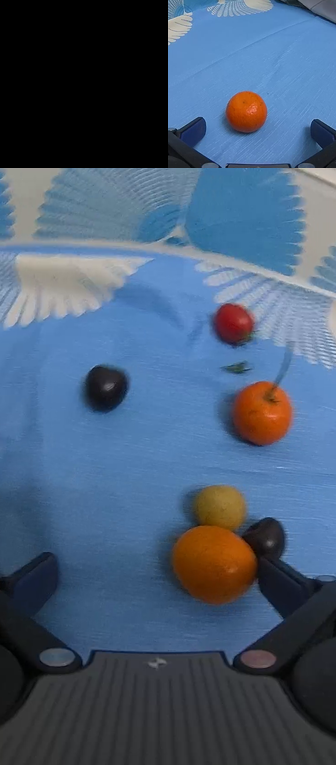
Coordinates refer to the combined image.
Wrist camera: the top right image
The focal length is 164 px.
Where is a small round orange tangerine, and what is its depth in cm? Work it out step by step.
Location: (246, 111)
Edges: (225, 112), (267, 112)
Span in pixels = 267 - 225 = 42 px
Actual span ~ 3.6 cm
Depth = focal length * actual span / span in pixels = 164 * 3.6 / 42 = 14.1 cm
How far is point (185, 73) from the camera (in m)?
0.201
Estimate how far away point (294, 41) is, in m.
0.284
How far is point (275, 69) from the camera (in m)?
0.214
